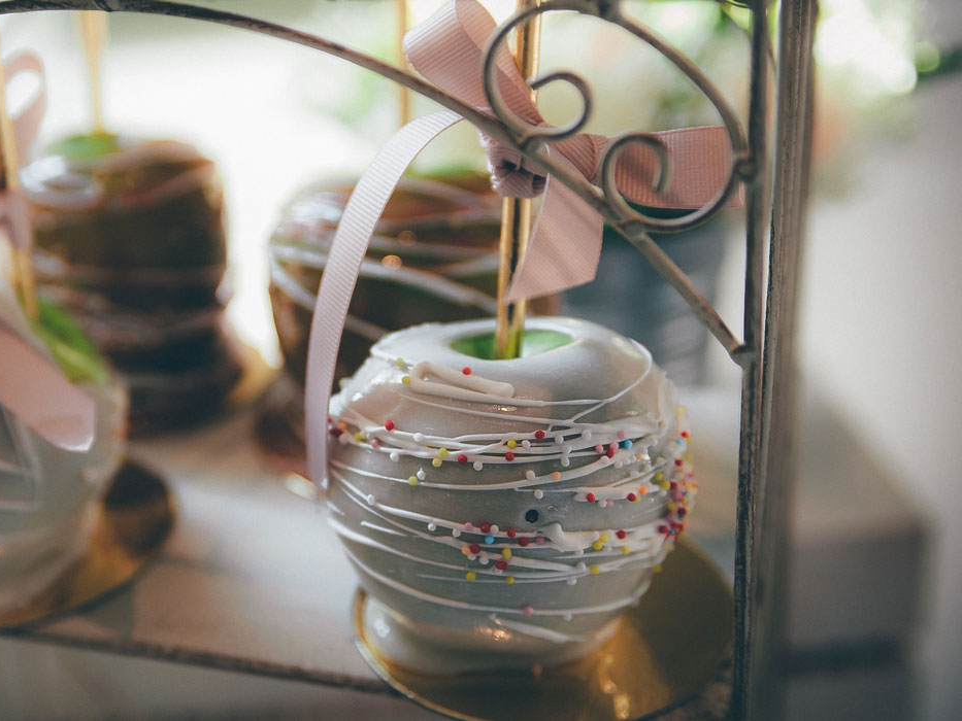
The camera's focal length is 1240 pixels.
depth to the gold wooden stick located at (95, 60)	15.6 inches
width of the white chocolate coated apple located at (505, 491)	3.1 inches
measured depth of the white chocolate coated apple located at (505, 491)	10.1 inches
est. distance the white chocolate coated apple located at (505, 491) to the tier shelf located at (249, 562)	4.2 inches
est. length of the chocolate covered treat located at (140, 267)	3.7 inches
